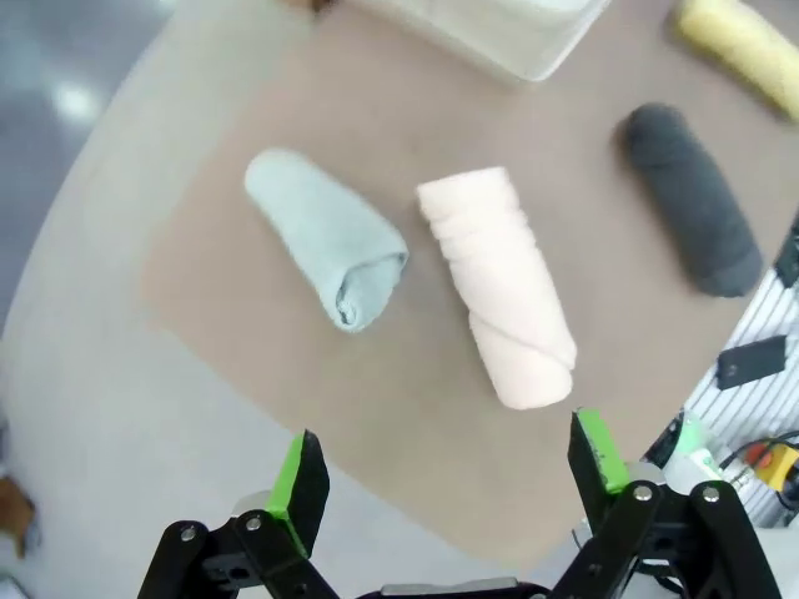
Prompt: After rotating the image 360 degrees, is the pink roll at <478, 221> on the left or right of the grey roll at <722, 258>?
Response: left

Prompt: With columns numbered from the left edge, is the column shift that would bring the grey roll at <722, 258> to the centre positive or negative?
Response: negative

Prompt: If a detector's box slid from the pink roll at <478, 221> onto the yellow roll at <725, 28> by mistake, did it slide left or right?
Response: right

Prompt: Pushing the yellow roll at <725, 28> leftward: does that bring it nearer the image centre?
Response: yes

